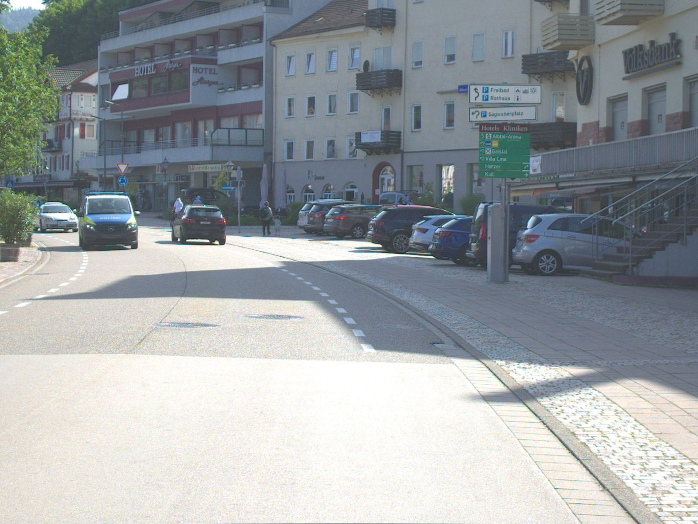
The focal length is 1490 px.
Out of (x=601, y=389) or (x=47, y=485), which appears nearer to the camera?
(x=47, y=485)

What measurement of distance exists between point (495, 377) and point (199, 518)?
7329mm

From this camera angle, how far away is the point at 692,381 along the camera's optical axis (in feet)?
46.9

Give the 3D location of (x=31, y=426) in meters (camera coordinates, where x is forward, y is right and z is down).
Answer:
(10.47, -2.23, 1.15)

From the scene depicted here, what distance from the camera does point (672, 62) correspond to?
1855 inches

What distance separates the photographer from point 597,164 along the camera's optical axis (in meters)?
46.7

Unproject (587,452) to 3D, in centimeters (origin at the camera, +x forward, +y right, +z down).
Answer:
(1019, 162, 129)

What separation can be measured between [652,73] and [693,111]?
153 inches

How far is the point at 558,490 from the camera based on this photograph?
8729 millimetres

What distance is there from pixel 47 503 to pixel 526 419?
4939mm

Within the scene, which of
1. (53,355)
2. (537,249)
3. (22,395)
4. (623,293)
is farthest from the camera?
(537,249)

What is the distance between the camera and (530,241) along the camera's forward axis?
123ft

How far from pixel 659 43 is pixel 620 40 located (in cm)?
455

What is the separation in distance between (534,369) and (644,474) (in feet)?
19.4

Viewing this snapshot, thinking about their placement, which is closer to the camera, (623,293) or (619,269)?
(623,293)

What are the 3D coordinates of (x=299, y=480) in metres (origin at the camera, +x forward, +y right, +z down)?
(8.85, -0.29, 1.28)

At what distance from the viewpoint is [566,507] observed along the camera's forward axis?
8403 mm

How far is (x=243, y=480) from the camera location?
28.9ft

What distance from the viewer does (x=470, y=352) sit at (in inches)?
681

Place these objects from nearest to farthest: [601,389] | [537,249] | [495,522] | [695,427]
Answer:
1. [495,522]
2. [695,427]
3. [601,389]
4. [537,249]

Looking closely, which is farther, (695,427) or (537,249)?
(537,249)

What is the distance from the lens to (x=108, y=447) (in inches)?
384

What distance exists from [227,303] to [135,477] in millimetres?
15122
